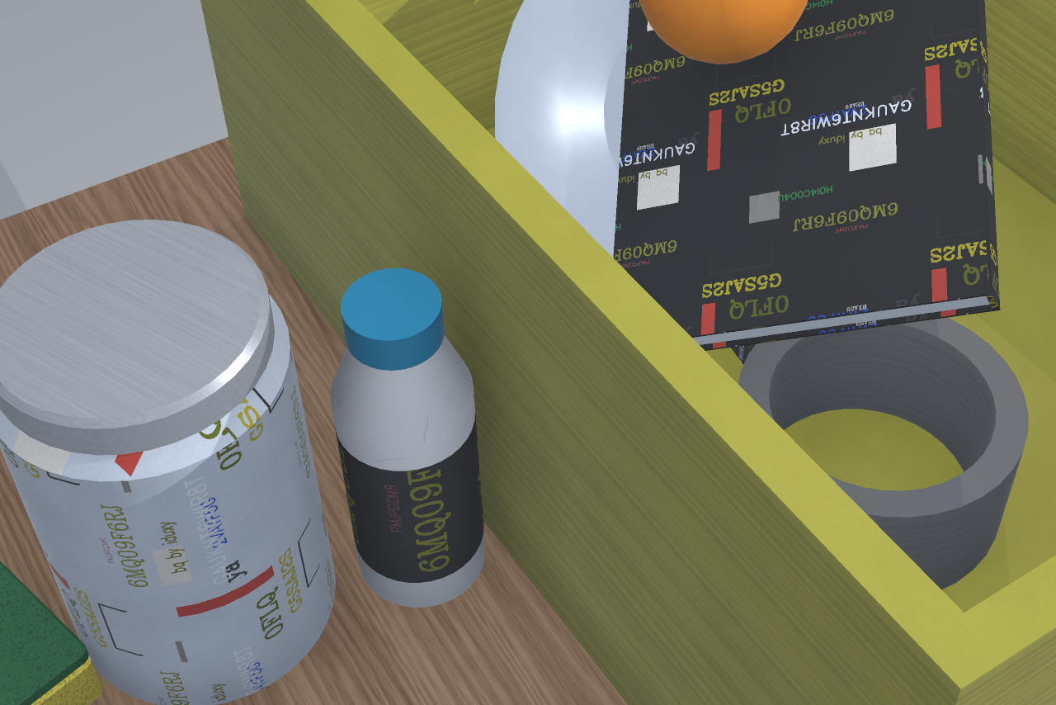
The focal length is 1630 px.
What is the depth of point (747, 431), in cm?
39.0
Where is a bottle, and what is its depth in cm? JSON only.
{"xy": [407, 442], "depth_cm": 49.5}
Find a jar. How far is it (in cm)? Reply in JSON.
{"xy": [166, 459], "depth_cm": 44.3}
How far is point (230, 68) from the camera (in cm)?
62.0
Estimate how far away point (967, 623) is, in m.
0.35
